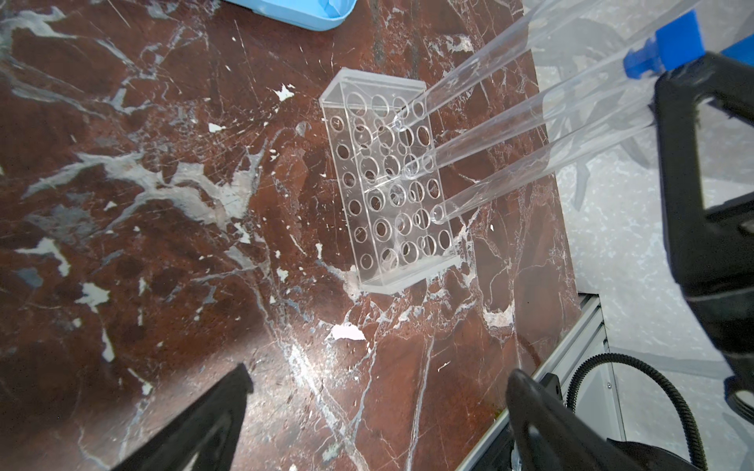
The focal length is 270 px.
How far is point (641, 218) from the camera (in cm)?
40.4
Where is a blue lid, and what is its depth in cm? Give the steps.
Position in the image: (676, 48)
Edge pixels: (655, 33), (675, 68)
Span in the image = sqrt((675 - 655)^2 + (68 - 33)^2) = 40 px
Physical span: about 1.5 cm
Distance = focal length * physical span / span in the image = 270 * 1.5 / 40 = 10.1 cm
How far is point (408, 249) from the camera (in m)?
0.222
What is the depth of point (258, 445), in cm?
14.9
